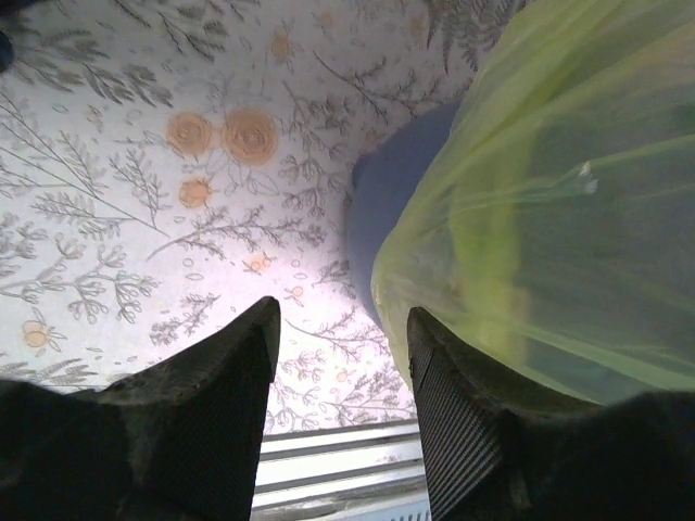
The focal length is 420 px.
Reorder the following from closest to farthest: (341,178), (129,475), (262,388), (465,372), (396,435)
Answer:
(129,475), (465,372), (262,388), (341,178), (396,435)

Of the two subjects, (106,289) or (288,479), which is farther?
(288,479)

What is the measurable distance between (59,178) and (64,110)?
0.135ft

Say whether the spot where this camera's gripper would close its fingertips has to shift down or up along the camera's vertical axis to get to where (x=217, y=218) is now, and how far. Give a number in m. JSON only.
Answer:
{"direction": "up", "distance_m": 0.051}

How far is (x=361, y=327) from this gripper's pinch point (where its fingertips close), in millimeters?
226

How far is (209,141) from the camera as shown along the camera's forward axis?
0.292 metres

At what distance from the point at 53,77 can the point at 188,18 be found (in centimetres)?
8.9

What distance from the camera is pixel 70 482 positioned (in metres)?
0.043

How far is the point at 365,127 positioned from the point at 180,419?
316mm

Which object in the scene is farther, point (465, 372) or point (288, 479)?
point (288, 479)

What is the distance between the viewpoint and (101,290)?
0.281 meters

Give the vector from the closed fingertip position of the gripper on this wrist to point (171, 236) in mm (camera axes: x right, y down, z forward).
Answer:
(-120, -38, 144)

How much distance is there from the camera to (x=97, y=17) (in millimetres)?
251

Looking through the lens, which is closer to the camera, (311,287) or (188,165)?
(188,165)

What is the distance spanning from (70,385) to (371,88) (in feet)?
1.024

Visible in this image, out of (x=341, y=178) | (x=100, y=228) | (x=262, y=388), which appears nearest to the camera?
(x=262, y=388)

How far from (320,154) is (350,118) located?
0.038 metres

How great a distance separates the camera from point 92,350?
0.287m

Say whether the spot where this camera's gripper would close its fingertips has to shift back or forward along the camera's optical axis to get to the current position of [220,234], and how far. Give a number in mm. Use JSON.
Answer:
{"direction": "forward", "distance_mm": 158}

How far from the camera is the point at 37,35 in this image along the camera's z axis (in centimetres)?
24.0

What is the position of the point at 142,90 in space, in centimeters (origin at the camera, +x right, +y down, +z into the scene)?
(-13.1, -11.4, 26.9)

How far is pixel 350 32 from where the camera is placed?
1.057 ft

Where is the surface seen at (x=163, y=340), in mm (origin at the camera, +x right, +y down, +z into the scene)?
(-132, 52, 304)

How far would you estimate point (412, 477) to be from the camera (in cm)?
43.2

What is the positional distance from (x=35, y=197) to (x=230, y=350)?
235mm

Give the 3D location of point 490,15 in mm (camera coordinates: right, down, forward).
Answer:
(128, -225, 372)

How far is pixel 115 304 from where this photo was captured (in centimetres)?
28.7
